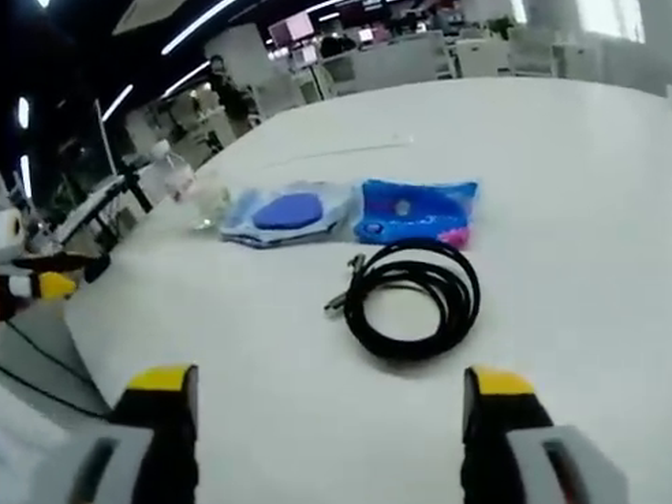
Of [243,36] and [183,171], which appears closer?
[183,171]

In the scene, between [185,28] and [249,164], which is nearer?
[249,164]

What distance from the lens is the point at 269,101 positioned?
2.609 m

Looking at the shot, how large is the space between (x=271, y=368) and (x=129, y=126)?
579.5 centimetres

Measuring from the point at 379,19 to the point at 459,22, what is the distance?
1.821 metres

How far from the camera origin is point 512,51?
192.3 cm

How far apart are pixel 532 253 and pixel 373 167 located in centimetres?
29.3

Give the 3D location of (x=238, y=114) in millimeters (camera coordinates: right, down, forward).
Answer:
(-1275, -1810, 3293)

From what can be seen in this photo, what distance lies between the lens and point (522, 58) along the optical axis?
1.909 meters

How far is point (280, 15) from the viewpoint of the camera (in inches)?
156.56

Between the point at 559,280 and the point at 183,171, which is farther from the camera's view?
the point at 183,171

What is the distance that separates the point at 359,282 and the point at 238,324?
5.31 inches

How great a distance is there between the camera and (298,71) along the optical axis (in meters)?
3.192

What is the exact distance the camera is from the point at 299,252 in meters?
0.339

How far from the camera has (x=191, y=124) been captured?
4.575m

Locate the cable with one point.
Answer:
(414, 297)

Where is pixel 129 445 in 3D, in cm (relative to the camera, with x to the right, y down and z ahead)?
(-5.3, 5.1, 4.6)

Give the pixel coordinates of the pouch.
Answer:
(286,213)

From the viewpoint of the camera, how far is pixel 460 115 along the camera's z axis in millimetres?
525

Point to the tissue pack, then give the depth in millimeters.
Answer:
(417, 211), 307 millimeters
